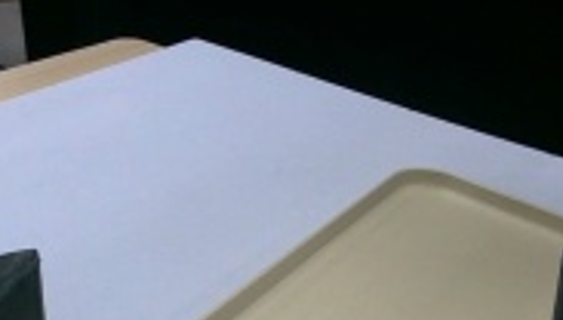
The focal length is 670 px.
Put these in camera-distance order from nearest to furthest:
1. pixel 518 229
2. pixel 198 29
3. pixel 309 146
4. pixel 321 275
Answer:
1. pixel 321 275
2. pixel 518 229
3. pixel 309 146
4. pixel 198 29

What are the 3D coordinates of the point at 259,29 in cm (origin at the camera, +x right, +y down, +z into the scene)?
(-3.9, -22.4, 119.4)

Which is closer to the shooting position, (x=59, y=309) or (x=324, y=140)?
(x=59, y=309)

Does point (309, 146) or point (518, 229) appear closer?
point (518, 229)

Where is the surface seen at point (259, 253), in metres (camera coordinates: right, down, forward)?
(-0.013, 0.057, 0.399)

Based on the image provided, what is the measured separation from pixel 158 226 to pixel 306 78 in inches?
12.16

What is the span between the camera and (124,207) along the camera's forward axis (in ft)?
1.394

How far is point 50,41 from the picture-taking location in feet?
5.208

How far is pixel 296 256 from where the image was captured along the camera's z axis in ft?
1.253

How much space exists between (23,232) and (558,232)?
1.122 feet

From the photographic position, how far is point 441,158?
54.7 cm

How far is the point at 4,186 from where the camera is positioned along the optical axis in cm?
42.8

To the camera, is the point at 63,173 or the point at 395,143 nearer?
the point at 63,173

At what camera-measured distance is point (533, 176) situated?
53.3 cm

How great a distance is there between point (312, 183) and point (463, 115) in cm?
58.0

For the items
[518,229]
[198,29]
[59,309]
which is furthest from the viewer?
[198,29]

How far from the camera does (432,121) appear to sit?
61.5 cm

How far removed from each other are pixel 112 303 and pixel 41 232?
0.079 meters

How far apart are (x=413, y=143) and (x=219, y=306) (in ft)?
0.963

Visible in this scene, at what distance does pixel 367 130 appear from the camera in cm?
58.1

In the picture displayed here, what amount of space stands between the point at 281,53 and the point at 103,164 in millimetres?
741

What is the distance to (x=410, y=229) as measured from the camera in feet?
1.431

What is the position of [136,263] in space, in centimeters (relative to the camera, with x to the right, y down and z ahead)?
(-8.3, 5.9, 37.5)
